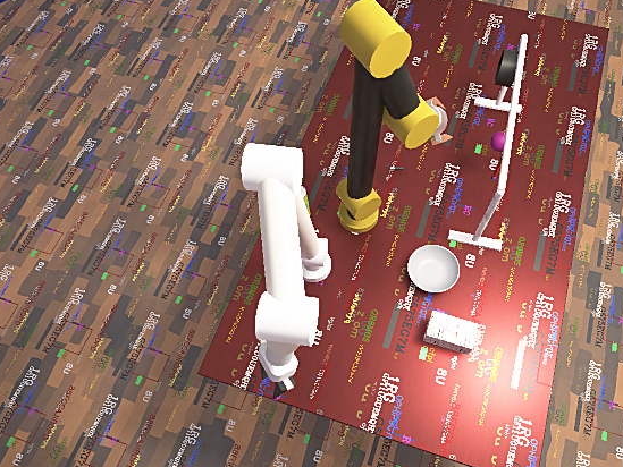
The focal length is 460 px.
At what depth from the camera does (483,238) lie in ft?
4.420

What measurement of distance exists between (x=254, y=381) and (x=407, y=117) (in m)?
0.781

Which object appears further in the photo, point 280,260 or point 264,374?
point 264,374

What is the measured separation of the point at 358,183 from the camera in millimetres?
1218

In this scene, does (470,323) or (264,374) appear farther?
(470,323)

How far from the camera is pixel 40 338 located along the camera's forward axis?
202.7 centimetres

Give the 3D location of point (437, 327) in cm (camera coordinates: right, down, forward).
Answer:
(33.7, 24.9, 118.5)

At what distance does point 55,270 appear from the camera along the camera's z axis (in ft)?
7.118

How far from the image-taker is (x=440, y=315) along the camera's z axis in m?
1.198

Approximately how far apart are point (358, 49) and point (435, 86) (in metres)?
0.877

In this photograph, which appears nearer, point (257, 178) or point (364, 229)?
point (257, 178)

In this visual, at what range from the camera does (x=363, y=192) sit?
1.253m

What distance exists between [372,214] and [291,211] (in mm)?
672

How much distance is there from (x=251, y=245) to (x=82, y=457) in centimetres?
106.5

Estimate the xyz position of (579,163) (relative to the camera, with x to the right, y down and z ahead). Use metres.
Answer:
(0.874, -0.229, 1.448)

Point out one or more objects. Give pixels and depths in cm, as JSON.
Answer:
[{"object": "bowl", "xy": [434, 268], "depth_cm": 132.8}, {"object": "box", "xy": [451, 332], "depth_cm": 117.5}]

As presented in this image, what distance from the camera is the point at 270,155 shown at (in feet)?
2.497

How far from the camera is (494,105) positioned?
1.568 meters
